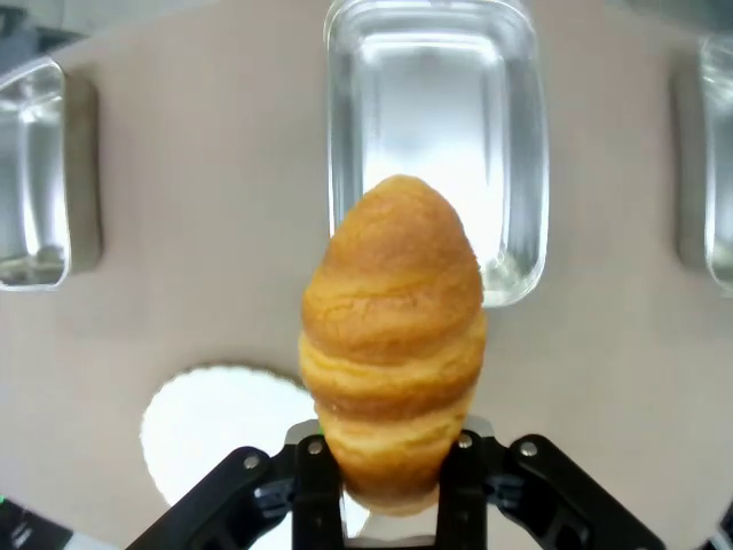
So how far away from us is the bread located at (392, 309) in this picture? 8.7 cm
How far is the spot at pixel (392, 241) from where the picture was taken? 8.5 cm
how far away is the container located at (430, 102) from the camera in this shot 26.6 cm
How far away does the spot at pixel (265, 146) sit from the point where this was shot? 28.2 cm
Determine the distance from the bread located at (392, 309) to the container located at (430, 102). 22.5 cm
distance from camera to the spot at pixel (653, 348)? 29.2 cm
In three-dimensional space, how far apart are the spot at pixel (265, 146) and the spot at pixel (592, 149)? 24.2 cm
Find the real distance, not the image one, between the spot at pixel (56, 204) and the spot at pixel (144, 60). 15.5 cm
